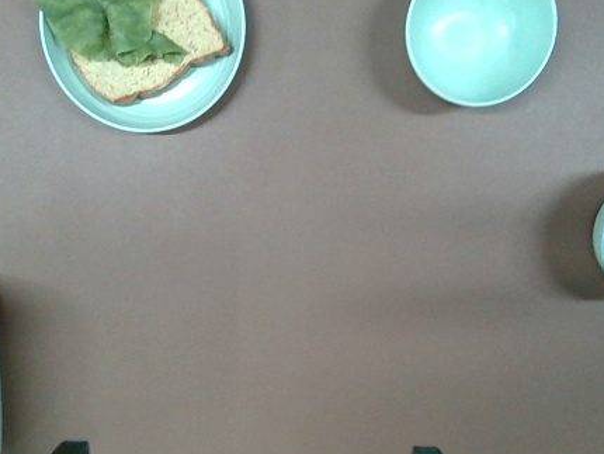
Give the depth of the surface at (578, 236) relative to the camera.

It's about 58.1 centimetres away.

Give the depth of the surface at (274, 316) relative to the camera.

It's about 58.9 centimetres away.

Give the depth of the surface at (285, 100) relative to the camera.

It's about 56.4 centimetres away.

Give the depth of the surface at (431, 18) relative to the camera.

It's about 53.8 centimetres away.

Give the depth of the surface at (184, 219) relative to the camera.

It's about 57.7 centimetres away.

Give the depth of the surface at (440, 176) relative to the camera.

It's about 57.4 centimetres away.

